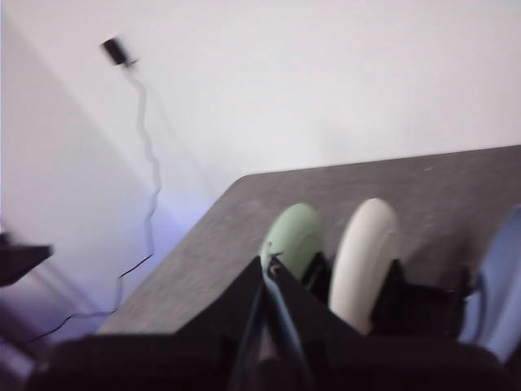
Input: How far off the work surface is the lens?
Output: 47.0 centimeters.
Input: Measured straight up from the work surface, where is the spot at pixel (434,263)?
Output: 0.0 centimeters.
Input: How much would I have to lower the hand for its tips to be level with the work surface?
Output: 39.1 centimeters.
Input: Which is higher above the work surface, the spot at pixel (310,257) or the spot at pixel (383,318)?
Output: The spot at pixel (310,257).
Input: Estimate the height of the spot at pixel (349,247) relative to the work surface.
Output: 19.0 centimeters.
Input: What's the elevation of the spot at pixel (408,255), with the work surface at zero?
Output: 0.0 centimeters.
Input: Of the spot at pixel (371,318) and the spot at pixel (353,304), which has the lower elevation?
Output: The spot at pixel (371,318).
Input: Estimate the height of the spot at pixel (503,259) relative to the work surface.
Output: 7.1 centimeters.
